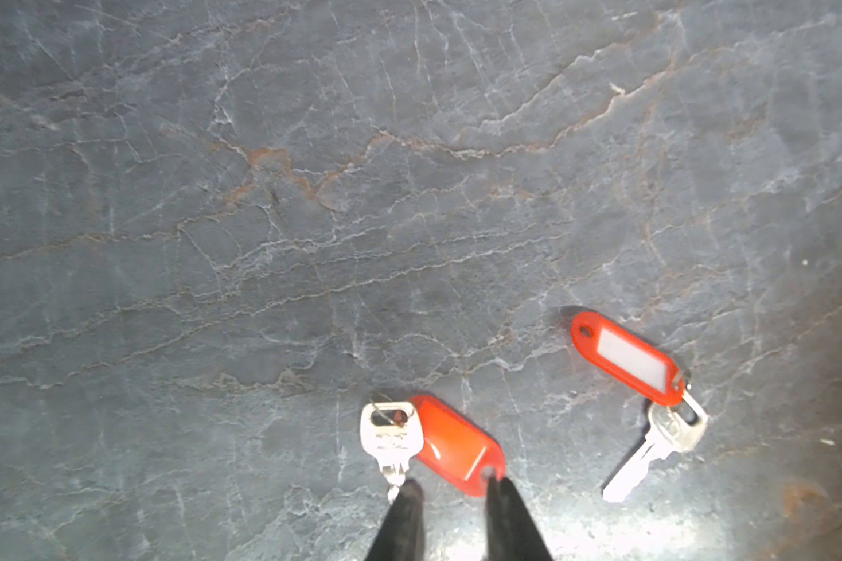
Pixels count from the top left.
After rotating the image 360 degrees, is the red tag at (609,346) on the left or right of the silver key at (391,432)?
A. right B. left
A
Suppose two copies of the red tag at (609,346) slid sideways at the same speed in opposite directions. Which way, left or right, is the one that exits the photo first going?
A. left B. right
B
